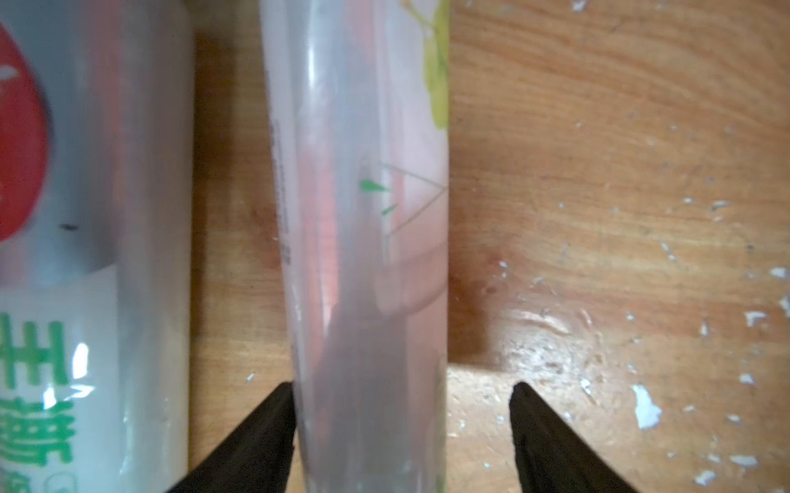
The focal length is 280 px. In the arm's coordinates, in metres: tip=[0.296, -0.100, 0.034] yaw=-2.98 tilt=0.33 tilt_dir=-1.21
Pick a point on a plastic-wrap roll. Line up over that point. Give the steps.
Plastic-wrap roll: pixel (97, 58)
Going straight down, the gripper lands at: (401, 358)
Offset right in the picture ≈ -0.073 m
Offset up in the picture ≈ 0.096 m
Picture right, in the arm's axes = (cos(yaw), sin(yaw)) = (cos(-2.98), sin(-2.98)) = (-0.987, -0.161)
Picture up, in the arm's axes = (-sin(yaw), cos(yaw)) = (0.161, -0.987)
Move = offset right · picture right + offset up · picture up = -0.073 · (-0.987, -0.161) + 0.096 · (0.161, -0.987) = (0.088, -0.083) m
Target = tip + move = (0.296, -0.100) + (0.088, -0.083) = (0.384, -0.183) m
Length of the move = √(0.088² + (-0.083)²) = 0.121 m
Lined up before moving (within 0.02 m)? 0.121 ≥ 0.02, so no
